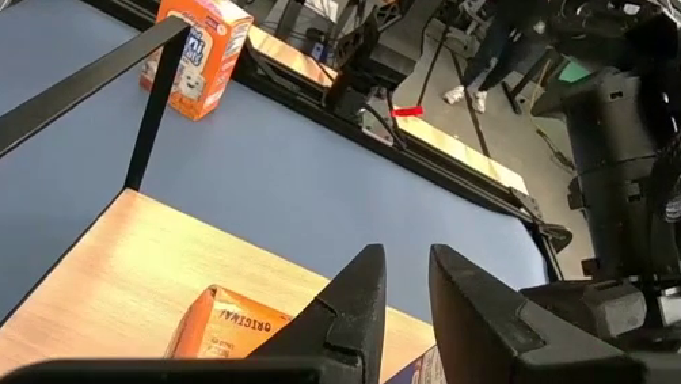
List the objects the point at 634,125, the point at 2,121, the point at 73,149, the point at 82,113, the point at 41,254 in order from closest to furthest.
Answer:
the point at 2,121 → the point at 634,125 → the point at 41,254 → the point at 73,149 → the point at 82,113

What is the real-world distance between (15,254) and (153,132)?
0.387 feet

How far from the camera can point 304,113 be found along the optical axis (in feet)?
2.01

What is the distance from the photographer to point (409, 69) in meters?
0.55

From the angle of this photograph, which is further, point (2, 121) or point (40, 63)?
point (40, 63)

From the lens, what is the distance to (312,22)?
240.7cm

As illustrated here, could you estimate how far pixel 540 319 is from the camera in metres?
0.07

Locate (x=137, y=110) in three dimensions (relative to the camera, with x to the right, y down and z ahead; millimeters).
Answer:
(-200, -81, 457)

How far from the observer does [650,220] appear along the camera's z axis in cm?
21.6

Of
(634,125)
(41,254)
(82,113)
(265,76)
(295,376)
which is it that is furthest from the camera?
(265,76)

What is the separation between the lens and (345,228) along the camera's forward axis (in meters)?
0.48

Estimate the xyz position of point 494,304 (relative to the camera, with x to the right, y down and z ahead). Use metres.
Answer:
(0.026, 0.019, 0.072)

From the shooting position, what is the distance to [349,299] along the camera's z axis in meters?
0.08

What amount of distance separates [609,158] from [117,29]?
54.7 centimetres

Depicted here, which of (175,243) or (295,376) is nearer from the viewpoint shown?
(295,376)

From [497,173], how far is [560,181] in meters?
3.14

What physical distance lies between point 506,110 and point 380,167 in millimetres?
4026

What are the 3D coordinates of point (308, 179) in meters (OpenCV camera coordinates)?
(-0.035, -0.014, 0.513)

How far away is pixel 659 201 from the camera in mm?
210

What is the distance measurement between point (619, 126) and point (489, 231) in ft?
1.35

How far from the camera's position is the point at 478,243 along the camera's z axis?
59.3 centimetres

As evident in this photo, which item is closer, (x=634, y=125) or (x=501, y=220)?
(x=634, y=125)

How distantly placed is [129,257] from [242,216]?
0.463 ft
